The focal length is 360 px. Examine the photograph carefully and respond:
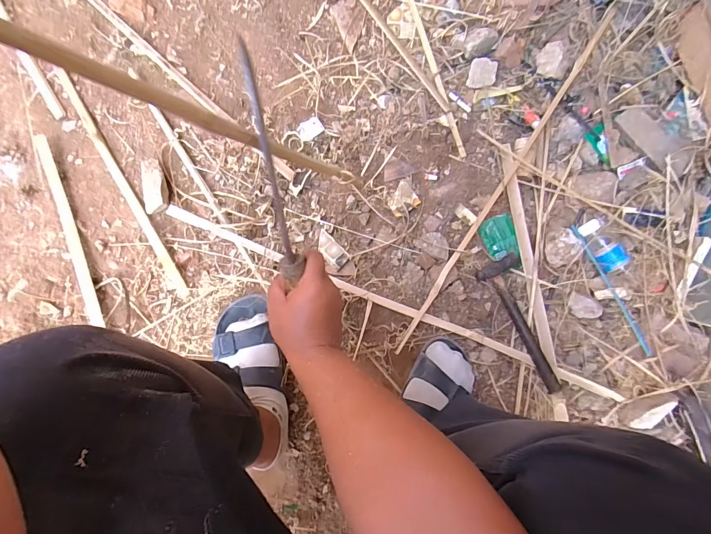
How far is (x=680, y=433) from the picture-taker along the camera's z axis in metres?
0.578

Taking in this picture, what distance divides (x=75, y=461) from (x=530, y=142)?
72.5 centimetres

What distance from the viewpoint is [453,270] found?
0.632 metres

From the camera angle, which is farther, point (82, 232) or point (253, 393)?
point (82, 232)

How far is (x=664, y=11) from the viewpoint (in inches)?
25.43

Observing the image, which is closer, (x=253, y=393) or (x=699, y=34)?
(x=253, y=393)

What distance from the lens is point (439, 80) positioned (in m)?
0.686

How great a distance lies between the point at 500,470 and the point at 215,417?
245 millimetres

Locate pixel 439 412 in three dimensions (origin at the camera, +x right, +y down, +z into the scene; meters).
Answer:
(0.120, 0.206, 0.519)

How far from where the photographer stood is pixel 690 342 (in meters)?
0.584

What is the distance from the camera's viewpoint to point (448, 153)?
27.00 inches

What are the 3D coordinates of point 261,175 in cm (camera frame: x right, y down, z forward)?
(-17.9, -17.3, 69.0)

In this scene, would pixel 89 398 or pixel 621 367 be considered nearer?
pixel 89 398

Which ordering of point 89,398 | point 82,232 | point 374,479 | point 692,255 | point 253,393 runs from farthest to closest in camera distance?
point 82,232 > point 692,255 > point 253,393 > point 374,479 > point 89,398

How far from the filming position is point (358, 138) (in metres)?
0.686

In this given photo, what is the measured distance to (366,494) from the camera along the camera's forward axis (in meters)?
0.258

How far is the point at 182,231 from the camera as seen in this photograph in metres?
0.676

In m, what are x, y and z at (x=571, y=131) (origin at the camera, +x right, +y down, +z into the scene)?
(0.387, -0.242, 0.653)

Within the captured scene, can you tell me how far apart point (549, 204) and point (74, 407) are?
0.701 metres

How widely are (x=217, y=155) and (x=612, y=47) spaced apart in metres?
0.753

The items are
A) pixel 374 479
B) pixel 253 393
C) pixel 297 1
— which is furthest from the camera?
pixel 297 1

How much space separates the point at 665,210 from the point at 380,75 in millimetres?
558

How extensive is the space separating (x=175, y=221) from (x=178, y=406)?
0.499 meters
